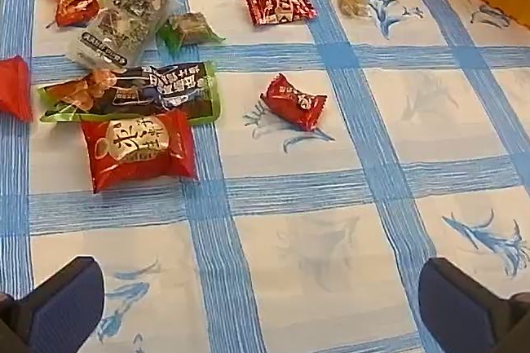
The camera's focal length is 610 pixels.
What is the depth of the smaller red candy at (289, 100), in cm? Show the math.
Actual span ≈ 3.8 cm
Endpoints: (267, 89), (319, 115)
Apparent span = √((319 - 267)² + (115 - 89)²) = 58 px
Distance from the camera = focal length · actual span / apparent span = 610 · 3.8 / 58 = 40.0 cm
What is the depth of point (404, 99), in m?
0.434
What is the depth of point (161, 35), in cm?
42.8
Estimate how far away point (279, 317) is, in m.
0.310
